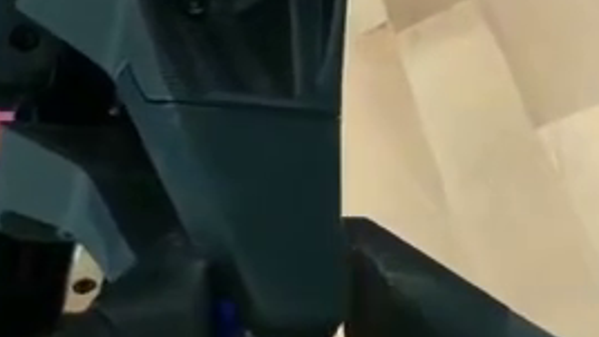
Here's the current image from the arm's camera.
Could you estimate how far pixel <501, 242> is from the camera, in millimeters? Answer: Somewhere near 319mm.
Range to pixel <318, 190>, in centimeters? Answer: Depth: 11.0cm.
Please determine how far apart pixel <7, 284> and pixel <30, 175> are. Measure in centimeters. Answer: Straight line: 4.3cm.
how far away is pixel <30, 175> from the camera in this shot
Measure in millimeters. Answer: The depth is 151mm.
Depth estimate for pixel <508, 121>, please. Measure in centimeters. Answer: Estimated at 34.7cm.
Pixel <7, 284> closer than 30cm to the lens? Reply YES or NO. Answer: YES
